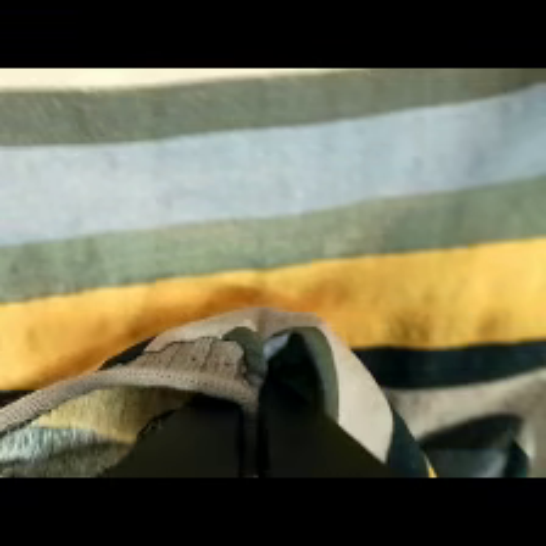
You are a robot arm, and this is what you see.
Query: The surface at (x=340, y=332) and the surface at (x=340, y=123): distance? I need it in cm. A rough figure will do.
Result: The distance separating the surface at (x=340, y=332) and the surface at (x=340, y=123) is roughly 6 cm.
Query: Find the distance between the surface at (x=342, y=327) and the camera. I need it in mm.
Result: The surface at (x=342, y=327) is at a depth of 166 mm.
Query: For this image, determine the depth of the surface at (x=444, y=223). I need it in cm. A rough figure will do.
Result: From where the picture was taken, the surface at (x=444, y=223) is about 16 cm away.
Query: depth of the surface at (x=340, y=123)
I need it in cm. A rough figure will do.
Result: Seen from the camera, the surface at (x=340, y=123) lies at a depth of 15 cm.
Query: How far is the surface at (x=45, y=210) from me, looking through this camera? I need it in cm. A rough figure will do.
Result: The range from the camera to the surface at (x=45, y=210) is 14 cm.
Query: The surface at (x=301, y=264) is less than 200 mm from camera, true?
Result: Yes.
